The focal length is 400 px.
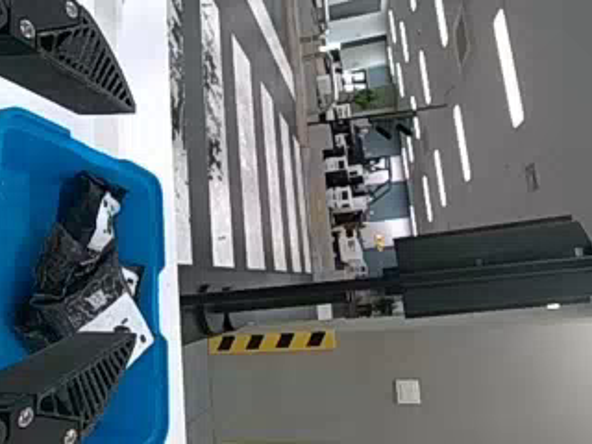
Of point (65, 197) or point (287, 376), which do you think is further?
point (287, 376)

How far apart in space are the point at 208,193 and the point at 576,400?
2423mm

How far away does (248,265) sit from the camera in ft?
11.54

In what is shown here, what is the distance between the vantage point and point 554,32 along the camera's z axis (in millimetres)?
3412

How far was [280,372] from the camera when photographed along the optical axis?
2403mm

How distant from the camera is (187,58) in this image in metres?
2.72

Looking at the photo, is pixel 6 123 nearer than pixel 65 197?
Yes

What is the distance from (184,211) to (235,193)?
1031mm

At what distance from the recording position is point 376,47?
8.89 metres

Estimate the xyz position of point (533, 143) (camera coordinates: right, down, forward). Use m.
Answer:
(2.329, -0.774, 4.007)

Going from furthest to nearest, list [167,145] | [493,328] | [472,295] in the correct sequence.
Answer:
[493,328] > [472,295] > [167,145]

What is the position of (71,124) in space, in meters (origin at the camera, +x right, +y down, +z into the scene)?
(-0.270, -0.117, 0.469)

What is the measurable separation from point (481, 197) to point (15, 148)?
623.1cm

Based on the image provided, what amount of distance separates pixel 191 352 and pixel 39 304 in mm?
2066

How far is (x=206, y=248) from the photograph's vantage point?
266.8cm

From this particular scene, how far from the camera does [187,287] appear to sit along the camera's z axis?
2346 millimetres

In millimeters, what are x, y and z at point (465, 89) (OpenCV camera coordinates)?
(2528, -1984, 6080)

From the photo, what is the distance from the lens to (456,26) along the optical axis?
5851mm

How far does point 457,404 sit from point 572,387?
56.4cm

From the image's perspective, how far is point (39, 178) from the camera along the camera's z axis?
41.5 centimetres

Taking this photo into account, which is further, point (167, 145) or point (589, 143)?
point (589, 143)

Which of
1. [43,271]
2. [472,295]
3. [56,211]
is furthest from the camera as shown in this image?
[472,295]

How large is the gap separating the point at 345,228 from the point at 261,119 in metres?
5.33
